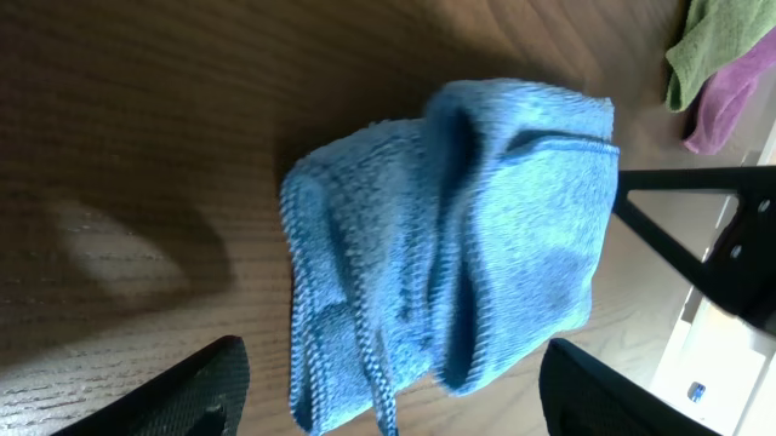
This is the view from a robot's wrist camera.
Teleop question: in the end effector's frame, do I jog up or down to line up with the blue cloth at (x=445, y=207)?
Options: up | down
up
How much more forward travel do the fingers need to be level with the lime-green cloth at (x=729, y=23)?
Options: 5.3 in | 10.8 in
10.8 in
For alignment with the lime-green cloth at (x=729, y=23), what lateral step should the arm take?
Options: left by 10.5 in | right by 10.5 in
right by 10.5 in
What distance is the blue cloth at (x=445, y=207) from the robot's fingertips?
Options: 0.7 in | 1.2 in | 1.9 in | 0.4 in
1.9 in
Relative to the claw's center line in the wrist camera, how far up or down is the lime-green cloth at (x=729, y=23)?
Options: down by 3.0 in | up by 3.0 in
up by 3.0 in
